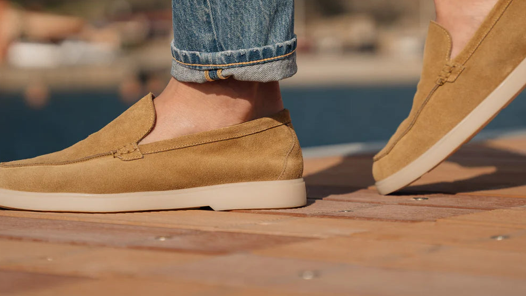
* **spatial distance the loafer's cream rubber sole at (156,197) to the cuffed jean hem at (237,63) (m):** 0.153
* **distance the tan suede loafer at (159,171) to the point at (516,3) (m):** 0.375
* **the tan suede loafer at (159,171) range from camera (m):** 1.127
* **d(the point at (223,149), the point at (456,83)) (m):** 0.238
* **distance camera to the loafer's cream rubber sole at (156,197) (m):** 1.129
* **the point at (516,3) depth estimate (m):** 1.184
